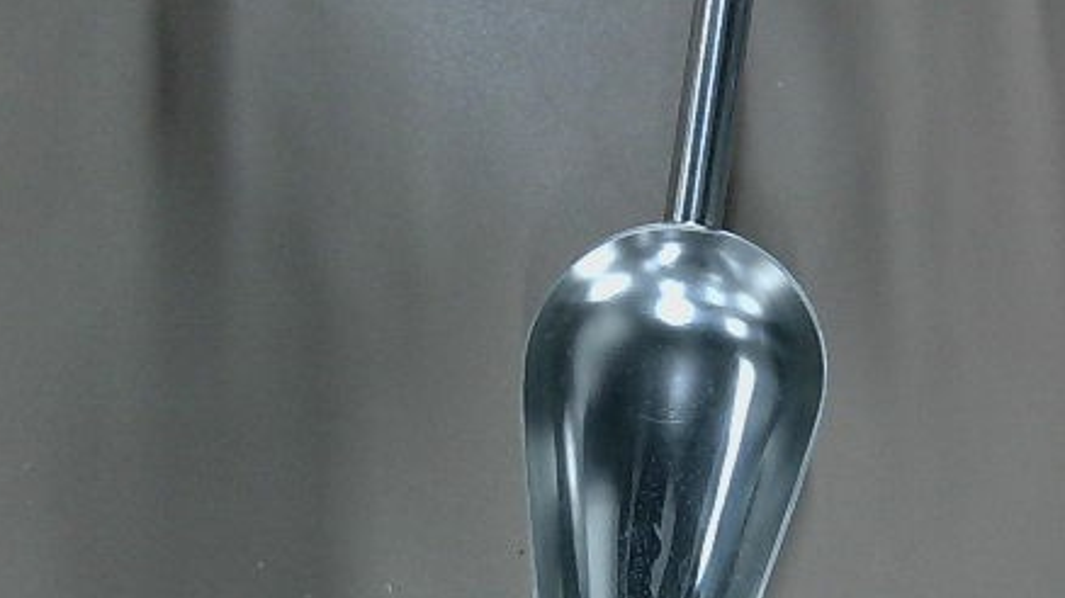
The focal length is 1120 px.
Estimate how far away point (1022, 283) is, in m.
0.408
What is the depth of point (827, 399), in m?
0.402
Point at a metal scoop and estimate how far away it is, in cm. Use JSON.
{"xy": [674, 351], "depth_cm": 35.5}
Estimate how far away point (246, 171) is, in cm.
38.4
